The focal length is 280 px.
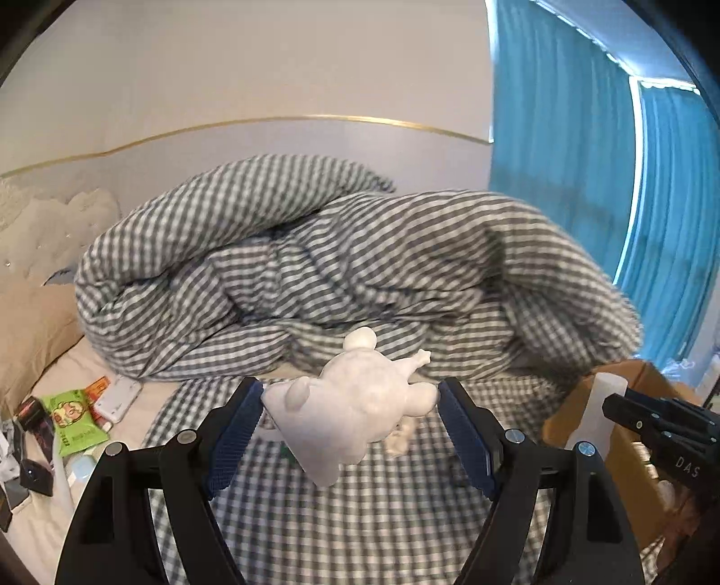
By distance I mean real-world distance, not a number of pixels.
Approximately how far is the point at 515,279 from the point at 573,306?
0.114 meters

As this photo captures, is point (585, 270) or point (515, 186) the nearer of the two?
point (585, 270)

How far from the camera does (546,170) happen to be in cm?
117.3

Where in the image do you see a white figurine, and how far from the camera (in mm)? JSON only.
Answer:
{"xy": [360, 405], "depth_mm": 105}

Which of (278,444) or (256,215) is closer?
(278,444)

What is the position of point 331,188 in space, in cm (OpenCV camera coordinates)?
(-3.3, -21.9, 47.6)

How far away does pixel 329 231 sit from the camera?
45.9 cm

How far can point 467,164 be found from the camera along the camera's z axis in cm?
113.0

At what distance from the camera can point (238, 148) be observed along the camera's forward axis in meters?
1.048

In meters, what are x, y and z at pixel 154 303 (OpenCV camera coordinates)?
(-0.325, -0.008, 0.380)

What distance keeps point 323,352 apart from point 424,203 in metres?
0.294

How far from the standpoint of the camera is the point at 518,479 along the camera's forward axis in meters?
0.054

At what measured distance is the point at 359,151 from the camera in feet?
3.608

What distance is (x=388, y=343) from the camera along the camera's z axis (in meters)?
0.482

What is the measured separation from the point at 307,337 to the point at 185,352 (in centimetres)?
22.9

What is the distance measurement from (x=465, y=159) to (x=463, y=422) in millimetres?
1383

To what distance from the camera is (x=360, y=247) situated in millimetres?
413

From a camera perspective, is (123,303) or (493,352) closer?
(123,303)
